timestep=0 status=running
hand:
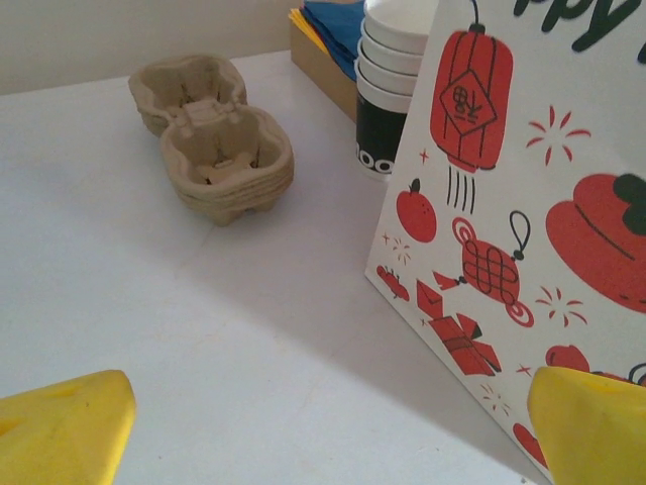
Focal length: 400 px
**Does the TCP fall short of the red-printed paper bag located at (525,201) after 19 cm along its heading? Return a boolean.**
False

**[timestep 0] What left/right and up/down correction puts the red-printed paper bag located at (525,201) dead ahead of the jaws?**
8.5 cm right / 1.4 cm up

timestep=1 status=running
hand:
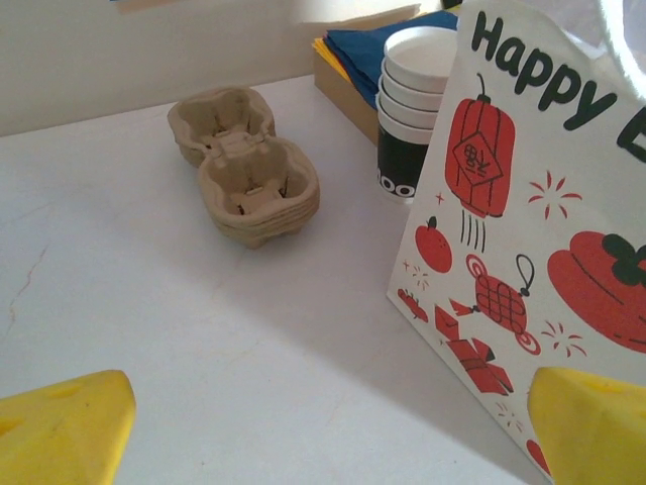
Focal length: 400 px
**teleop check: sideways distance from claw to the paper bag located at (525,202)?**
9.1 cm right

